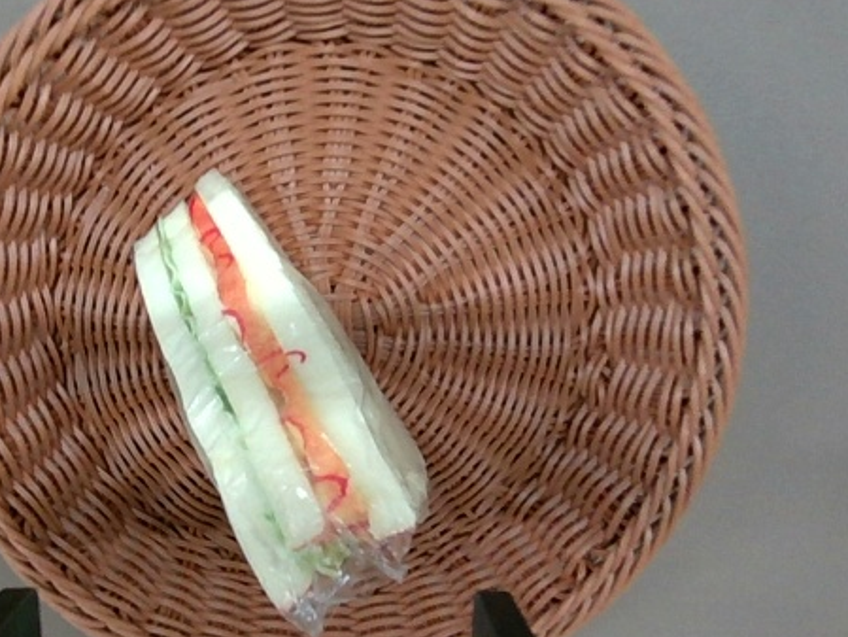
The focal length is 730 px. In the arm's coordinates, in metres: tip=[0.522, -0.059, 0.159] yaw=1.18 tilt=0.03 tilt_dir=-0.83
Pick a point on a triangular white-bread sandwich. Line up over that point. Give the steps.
Triangular white-bread sandwich: at (384, 462)
Where the gripper would land: (273, 530)
Gap right in the image: about 0.030 m
Gap up in the image: about 0.018 m
Image right, in the arm's axes = (cos(yaw), sin(yaw)) = (cos(1.18), sin(1.18)) = (0.381, 0.925)
Image up, in the arm's axes = (-sin(yaw), cos(yaw)) = (-0.925, 0.381)
Move = gap right * image right + gap up * image up = 0.030 * (0.381, 0.925) + 0.018 * (-0.925, 0.381) = (-0.005, 0.035) m
Target = tip + move = (0.522, -0.059) + (-0.005, 0.035) = (0.517, -0.024) m
Length of the move = sqrt((-0.005)^2 + 0.035^2) = 0.035 m
Lined up before moving (within 0.02 m)? 0.035 >= 0.02, so no
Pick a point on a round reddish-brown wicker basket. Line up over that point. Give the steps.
Round reddish-brown wicker basket: at (465, 140)
Where the gripper would land: (273, 530)
Gap right in the image: about 0.070 m
Gap up in the image: about 0.113 m
Image right, in the arm's axes = (cos(yaw), sin(yaw)) = (cos(1.18), sin(1.18)) = (0.381, 0.925)
Image up, in the arm's axes = (-sin(yaw), cos(yaw)) = (-0.925, 0.381)
Move = gap right * image right + gap up * image up = 0.070 * (0.381, 0.925) + 0.113 * (-0.925, 0.381) = (-0.078, 0.108) m
Target = tip + move = (0.522, -0.059) + (-0.078, 0.108) = (0.444, 0.049) m
Length of the move = sqrt((-0.078)^2 + 0.108^2) = 0.133 m
Lined up before moving (within 0.02 m)? 0.133 >= 0.02, so no
